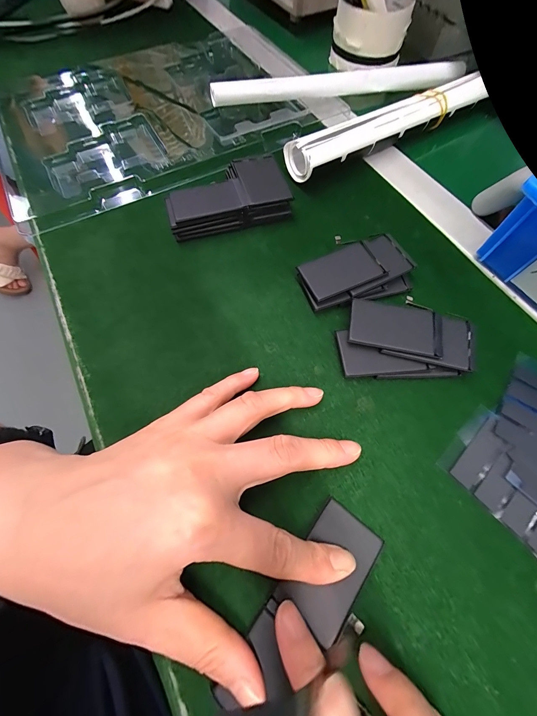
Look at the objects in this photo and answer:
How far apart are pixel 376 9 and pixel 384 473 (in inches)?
18.08

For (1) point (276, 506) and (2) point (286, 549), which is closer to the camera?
(2) point (286, 549)

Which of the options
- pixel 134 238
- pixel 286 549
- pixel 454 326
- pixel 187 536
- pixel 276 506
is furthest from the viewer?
pixel 134 238

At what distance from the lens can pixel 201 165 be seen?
0.834 feet

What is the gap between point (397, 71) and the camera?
29.6cm

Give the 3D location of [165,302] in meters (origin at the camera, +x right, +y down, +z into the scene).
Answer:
(-0.079, -0.044, 0.218)

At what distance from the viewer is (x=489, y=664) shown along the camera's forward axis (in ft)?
0.469

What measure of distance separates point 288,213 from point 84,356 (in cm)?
19.1

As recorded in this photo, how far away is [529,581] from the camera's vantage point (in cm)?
15.3

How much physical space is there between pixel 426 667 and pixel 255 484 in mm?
112

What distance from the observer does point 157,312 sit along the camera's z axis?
21.4 cm

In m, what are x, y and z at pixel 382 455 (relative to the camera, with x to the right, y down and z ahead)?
(0.067, 0.057, 0.174)

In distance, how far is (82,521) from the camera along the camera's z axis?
0.122 meters

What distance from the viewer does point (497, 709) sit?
5.41 inches

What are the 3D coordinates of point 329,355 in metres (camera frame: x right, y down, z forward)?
(0.042, -0.003, 0.196)

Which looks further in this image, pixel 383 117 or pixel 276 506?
pixel 383 117

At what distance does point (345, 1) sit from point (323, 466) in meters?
0.475

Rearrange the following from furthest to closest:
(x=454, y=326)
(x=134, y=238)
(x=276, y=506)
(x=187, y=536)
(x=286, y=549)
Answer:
(x=134, y=238), (x=454, y=326), (x=276, y=506), (x=286, y=549), (x=187, y=536)

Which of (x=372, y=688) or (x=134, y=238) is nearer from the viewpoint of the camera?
(x=372, y=688)

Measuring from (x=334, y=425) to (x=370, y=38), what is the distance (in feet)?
1.415

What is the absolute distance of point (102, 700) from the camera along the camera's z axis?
0.223 meters

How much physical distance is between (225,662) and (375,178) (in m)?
0.339

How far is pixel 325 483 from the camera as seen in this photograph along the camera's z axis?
167 mm
